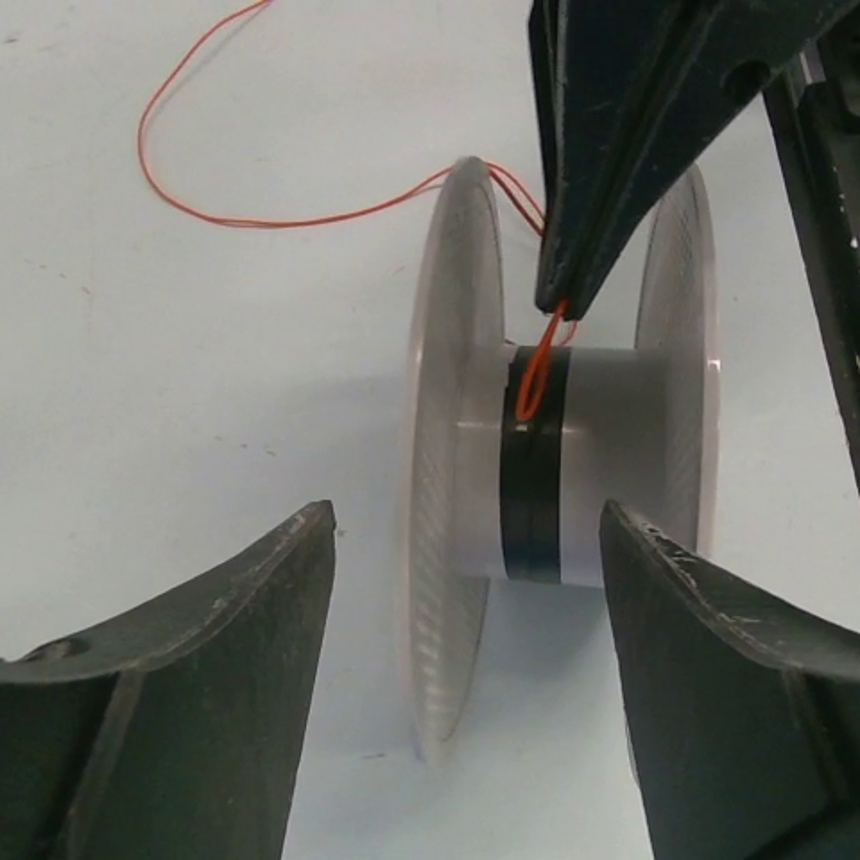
- How far should the hand move laterally to line up with the spool?
- 1.2 cm to the right, approximately.
- how far forward must the claw go to be level with the spool
- 3.8 cm in the pointing direction.
